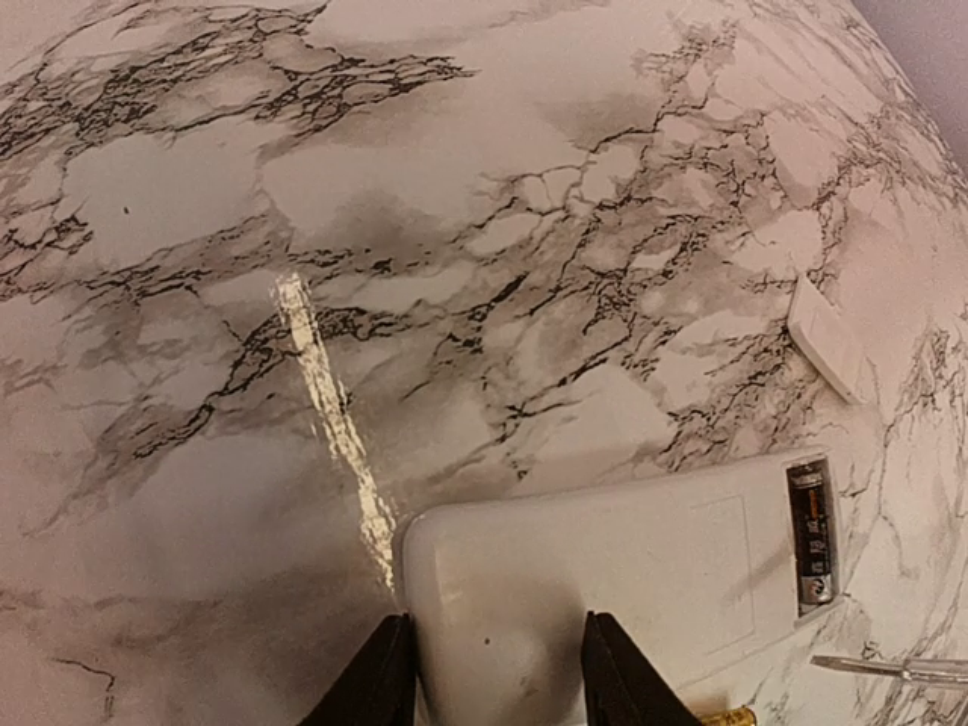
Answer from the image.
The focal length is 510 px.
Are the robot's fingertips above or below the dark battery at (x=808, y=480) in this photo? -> Below
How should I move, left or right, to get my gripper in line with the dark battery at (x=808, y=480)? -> Right!
